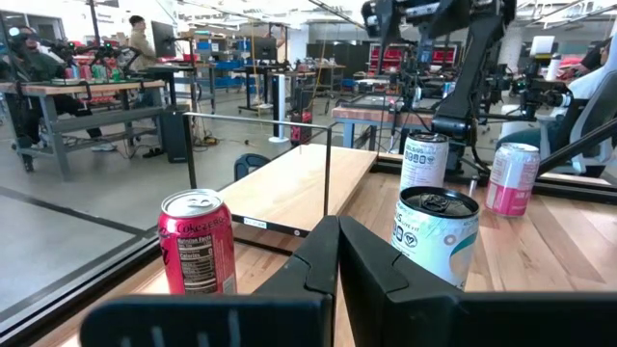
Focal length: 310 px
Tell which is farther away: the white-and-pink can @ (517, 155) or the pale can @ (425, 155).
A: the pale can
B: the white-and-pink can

B

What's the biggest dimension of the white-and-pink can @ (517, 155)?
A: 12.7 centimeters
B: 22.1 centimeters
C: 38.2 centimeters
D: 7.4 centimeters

A

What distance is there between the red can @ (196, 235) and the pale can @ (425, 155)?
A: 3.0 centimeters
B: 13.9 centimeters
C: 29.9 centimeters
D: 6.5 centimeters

C

